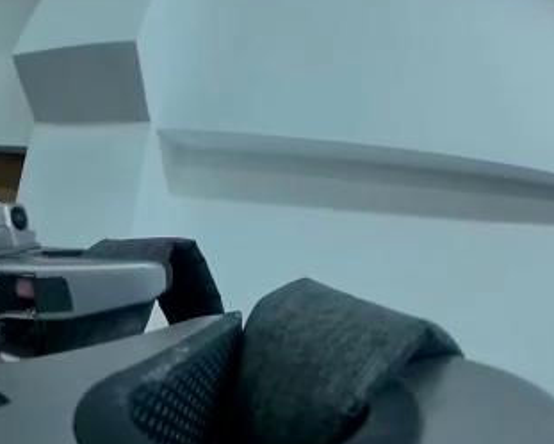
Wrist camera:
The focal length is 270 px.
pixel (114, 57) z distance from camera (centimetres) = 49.3
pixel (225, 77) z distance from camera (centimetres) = 64.8
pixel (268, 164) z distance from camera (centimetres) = 78.2
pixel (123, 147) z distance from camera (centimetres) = 61.6
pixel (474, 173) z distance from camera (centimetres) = 75.8
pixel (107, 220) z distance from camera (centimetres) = 60.6
